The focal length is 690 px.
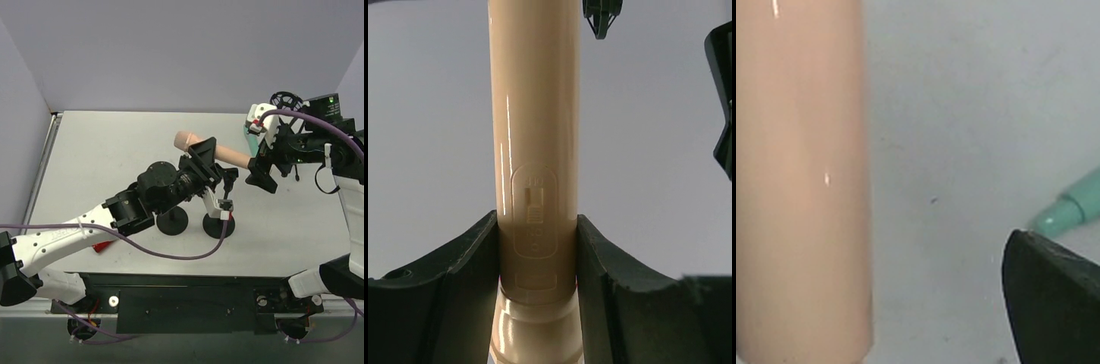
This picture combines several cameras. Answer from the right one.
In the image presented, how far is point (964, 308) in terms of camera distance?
0.57m

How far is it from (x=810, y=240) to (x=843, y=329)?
2.1 cm

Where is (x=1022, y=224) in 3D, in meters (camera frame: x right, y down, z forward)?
(0.083, 0.035, 0.589)

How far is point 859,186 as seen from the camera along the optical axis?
140 millimetres

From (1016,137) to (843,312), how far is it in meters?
0.46

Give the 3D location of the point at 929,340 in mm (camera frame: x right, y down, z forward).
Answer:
(8, 127, 565)

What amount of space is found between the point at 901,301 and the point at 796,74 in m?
0.45

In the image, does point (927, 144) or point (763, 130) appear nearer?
point (763, 130)

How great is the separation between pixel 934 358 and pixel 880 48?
251mm

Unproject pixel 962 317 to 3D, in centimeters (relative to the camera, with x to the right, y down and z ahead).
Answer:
(3.4, 10.9, 57.4)

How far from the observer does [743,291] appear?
139 millimetres

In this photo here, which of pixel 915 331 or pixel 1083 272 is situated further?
pixel 915 331

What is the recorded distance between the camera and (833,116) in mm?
132

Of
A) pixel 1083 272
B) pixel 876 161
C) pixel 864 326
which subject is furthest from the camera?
pixel 876 161

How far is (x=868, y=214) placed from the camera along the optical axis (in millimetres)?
145

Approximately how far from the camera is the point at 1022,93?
586 mm

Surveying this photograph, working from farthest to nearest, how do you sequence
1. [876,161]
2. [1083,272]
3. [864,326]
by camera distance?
[876,161] > [864,326] > [1083,272]

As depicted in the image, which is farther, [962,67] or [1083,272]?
[962,67]

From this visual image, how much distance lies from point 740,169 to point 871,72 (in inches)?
16.54

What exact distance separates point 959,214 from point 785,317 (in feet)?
1.44

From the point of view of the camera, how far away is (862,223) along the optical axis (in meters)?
0.14

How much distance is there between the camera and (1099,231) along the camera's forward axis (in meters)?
0.61

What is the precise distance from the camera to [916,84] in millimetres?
556
